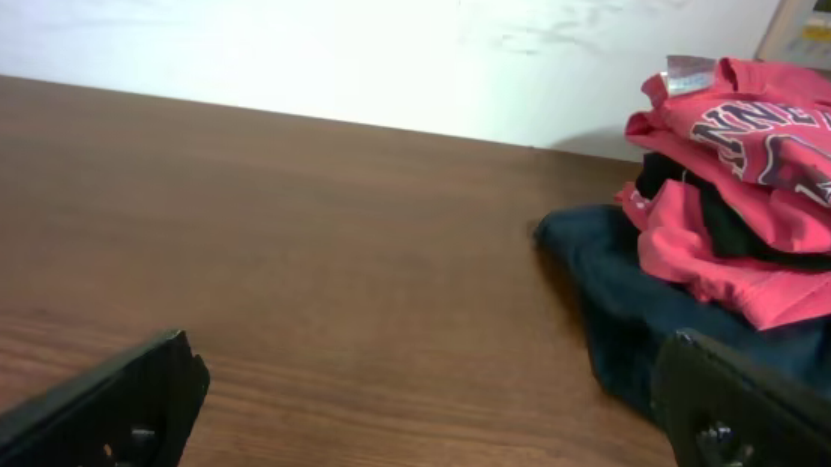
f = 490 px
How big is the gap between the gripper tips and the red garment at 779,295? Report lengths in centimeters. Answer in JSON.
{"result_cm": 27.5}
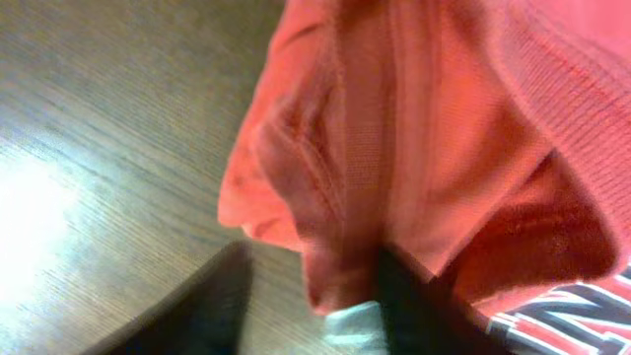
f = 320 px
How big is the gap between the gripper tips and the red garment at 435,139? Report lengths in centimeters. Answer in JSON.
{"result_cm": 6.0}
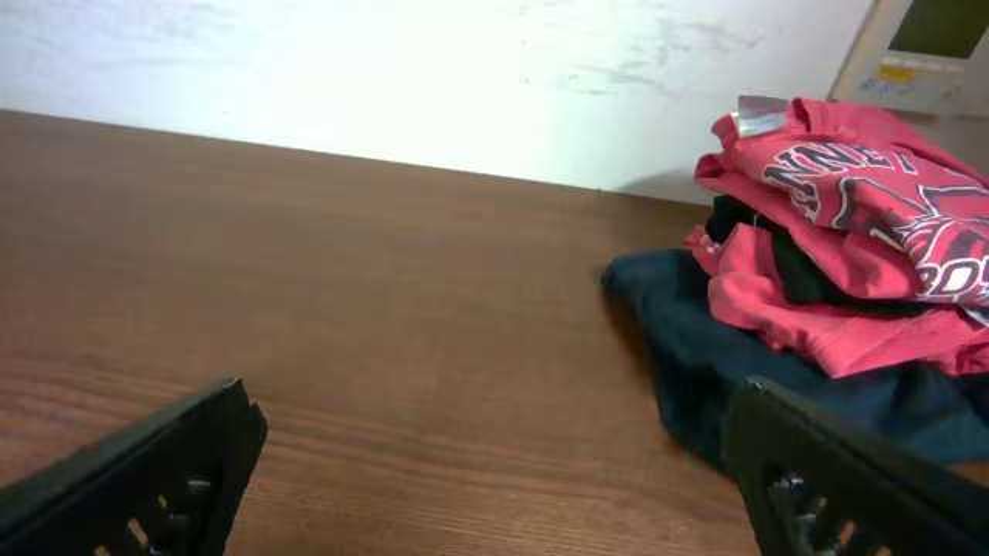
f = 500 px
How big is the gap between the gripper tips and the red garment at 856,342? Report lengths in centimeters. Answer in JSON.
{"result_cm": 27.6}
